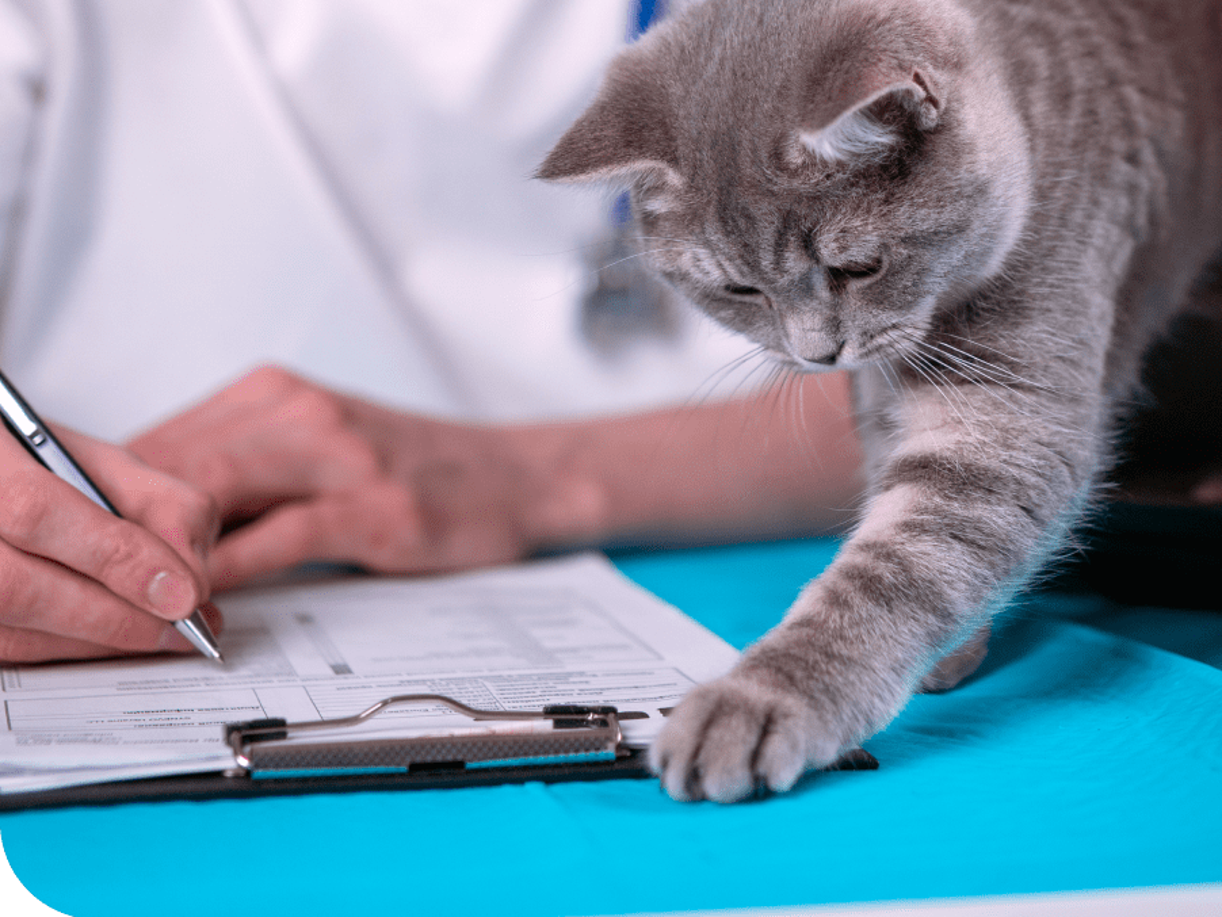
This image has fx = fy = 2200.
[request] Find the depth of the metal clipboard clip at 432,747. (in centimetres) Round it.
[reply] I'd estimate 53 cm.
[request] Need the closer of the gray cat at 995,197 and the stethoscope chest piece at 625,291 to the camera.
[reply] Closer: the gray cat
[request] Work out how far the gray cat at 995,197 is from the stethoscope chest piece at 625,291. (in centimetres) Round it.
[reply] ~24 cm
